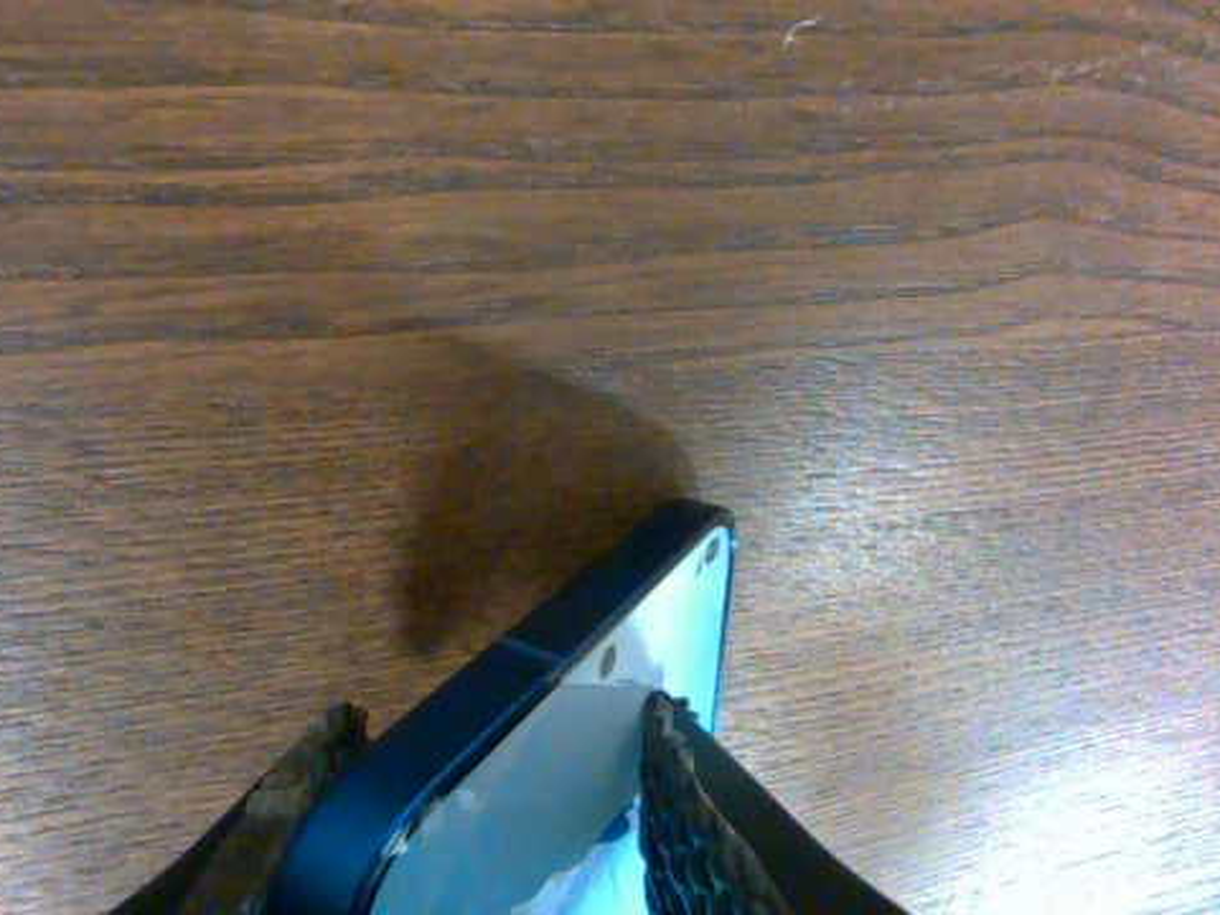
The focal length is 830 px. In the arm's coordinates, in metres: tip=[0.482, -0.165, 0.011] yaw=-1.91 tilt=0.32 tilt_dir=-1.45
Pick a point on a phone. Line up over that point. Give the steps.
Phone: at (479, 822)
Spot straight below the gripper: (504, 750)
Error right in the picture ≈ -0.007 m
Error up in the picture ≈ 0.008 m (as if seen from straight overhead; perspective puts the point's pixel below the landing spot)
Picture right, in the arm's axes = (cos(yaw), sin(yaw)) = (cos(-1.91), sin(-1.91)) = (-0.333, -0.943)
Picture up, in the arm's axes = (-sin(yaw), cos(yaw)) = (0.943, -0.333)
Move = error right × picture right + error up × picture up = -0.007 × (-0.333, -0.943) + 0.008 × (0.943, -0.333) = (0.010, 0.004) m
New position = tip + move = (0.482, -0.165) + (0.010, 0.004) = (0.492, -0.161) m
Distance to move = √(0.010² + 0.004²) = 0.011 m
Lined up before the move (within 0.02 m)? 0.011 < 0.02, so yes
